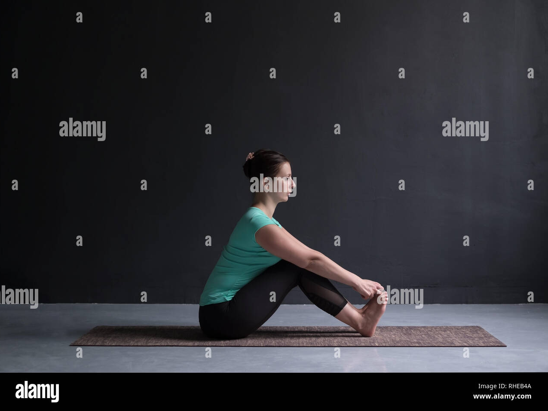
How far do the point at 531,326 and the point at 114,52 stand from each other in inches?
120

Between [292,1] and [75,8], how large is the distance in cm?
144

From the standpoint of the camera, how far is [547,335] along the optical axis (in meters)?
2.97

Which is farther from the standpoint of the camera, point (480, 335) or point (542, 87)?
point (542, 87)

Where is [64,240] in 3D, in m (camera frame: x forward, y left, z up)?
(4.05, 1.38, -0.23)

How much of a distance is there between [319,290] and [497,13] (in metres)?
2.52

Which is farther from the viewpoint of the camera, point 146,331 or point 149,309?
point 149,309

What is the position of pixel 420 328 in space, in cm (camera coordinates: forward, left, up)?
(310, -74, -62)

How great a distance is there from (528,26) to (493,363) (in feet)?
8.69

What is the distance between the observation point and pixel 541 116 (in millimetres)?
4080

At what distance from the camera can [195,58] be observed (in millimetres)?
4085

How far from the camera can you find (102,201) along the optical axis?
406 centimetres

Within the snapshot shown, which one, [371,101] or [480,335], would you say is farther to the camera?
[371,101]

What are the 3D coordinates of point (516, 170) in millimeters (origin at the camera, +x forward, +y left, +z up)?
(4088, -1613, 236)

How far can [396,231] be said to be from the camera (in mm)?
4095

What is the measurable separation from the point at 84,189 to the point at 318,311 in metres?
1.73

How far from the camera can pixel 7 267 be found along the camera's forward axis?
13.3ft

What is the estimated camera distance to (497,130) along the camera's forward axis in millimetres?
4087

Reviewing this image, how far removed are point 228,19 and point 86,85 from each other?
1038mm

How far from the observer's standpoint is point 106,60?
408 centimetres

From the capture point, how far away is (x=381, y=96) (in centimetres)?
410
